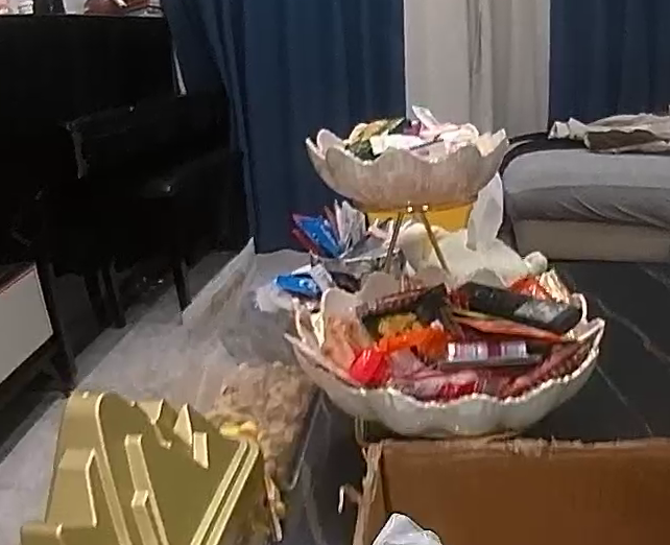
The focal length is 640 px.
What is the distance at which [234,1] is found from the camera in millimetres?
2536

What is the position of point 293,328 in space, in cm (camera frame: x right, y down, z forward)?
(-4.4, 5.9, 69.0)

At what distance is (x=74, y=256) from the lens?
1.841m

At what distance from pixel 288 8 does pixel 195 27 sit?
0.459 m

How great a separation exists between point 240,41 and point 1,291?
1569 millimetres

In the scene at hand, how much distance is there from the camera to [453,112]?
8.176ft

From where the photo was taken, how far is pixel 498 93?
2.539 m

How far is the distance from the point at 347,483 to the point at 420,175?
0.279 meters

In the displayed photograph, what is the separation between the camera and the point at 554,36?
243.0 cm

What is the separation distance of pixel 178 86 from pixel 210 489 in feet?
8.762

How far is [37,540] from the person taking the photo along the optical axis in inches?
10.98

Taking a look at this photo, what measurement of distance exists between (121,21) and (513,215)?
1644 millimetres

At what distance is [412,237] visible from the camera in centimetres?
94.2

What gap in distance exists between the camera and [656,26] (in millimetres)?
2341

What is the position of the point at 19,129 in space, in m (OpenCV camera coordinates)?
(-0.950, -0.468, 1.746)

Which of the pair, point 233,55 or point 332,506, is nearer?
point 332,506

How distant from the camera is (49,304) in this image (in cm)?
165.2

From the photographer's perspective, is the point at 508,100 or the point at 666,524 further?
the point at 508,100

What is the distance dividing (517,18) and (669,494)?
8.191 ft

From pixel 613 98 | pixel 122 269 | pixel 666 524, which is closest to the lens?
pixel 666 524

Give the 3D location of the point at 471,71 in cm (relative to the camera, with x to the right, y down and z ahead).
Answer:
(51.0, -82.3, 246.0)

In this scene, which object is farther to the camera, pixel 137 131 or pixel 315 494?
pixel 137 131

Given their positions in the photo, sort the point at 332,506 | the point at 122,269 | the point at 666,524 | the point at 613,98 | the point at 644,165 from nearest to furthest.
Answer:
the point at 666,524, the point at 332,506, the point at 644,165, the point at 122,269, the point at 613,98
